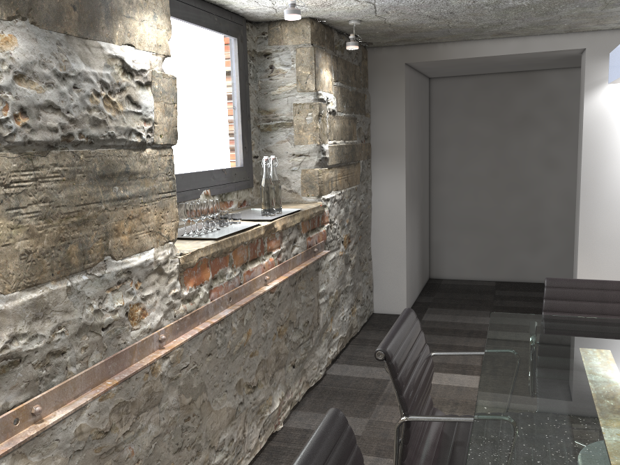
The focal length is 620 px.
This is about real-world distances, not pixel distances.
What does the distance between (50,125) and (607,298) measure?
7.15 ft

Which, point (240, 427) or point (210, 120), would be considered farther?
point (210, 120)

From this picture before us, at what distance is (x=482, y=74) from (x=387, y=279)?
230 cm

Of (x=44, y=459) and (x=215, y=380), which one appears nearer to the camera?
(x=44, y=459)

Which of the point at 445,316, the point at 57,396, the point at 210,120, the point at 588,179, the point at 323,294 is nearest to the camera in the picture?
the point at 57,396

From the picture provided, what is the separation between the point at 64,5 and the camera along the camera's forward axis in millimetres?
1636

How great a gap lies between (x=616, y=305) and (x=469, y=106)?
12.4 feet

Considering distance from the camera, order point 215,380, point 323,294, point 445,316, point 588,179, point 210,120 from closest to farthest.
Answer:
point 215,380 < point 210,120 < point 323,294 < point 588,179 < point 445,316

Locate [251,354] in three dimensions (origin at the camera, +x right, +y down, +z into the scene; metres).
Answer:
(-0.26, 0.55, 2.79)

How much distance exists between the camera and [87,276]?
1.74 meters

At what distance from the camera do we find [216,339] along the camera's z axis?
8.07ft

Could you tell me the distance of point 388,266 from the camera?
5073 mm

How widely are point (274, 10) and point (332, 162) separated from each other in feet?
3.29

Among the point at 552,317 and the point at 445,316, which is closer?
the point at 552,317

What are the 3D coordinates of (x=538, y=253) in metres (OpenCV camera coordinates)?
(2.23, 0.20, 5.98)

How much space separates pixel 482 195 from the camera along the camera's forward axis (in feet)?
19.9

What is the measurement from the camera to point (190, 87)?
3027mm

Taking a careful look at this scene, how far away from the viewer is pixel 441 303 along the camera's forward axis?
539cm

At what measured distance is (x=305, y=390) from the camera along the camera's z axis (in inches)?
139

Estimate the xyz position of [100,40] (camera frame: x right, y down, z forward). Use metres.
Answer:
(-0.60, -0.55, 1.78)

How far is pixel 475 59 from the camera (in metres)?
4.75

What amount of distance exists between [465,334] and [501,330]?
7.38ft

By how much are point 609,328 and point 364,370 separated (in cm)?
182
